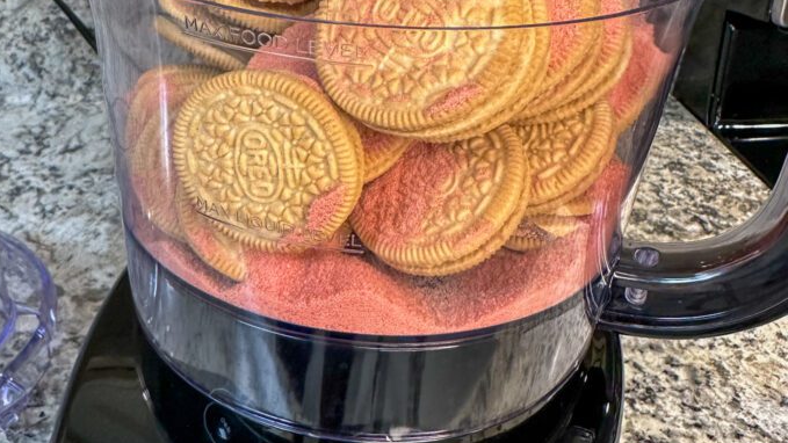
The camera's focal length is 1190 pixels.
Seen from the camera, the golden sandwich cookie located at column 426, row 34 lies at a depth of 0.256 m.
